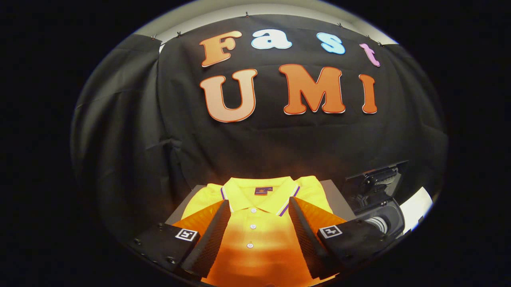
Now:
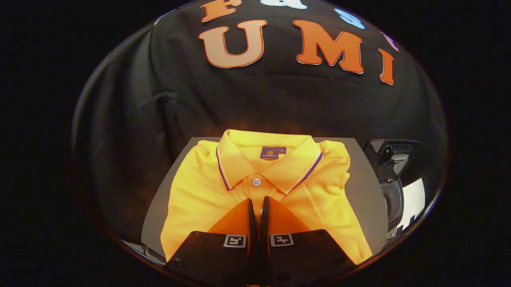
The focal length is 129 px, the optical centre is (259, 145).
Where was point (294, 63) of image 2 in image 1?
[282, 115]
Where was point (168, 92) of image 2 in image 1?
[173, 140]
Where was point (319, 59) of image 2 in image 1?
[304, 107]
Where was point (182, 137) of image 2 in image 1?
[184, 183]
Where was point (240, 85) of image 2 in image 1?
[237, 138]
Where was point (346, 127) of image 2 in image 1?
[336, 166]
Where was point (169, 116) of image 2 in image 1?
[173, 161]
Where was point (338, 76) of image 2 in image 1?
[322, 120]
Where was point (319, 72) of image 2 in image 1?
[305, 120]
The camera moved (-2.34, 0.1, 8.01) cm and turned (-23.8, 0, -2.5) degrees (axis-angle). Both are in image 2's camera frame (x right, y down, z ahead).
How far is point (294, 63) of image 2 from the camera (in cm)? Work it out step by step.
In image 1: (282, 115)
Lens distortion: too large to triangulate
Depth by eye ≈ 43.5 cm
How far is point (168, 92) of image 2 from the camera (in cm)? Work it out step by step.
In image 1: (173, 140)
Lens distortion: too large to triangulate
Depth by eye ≈ 57.1 cm
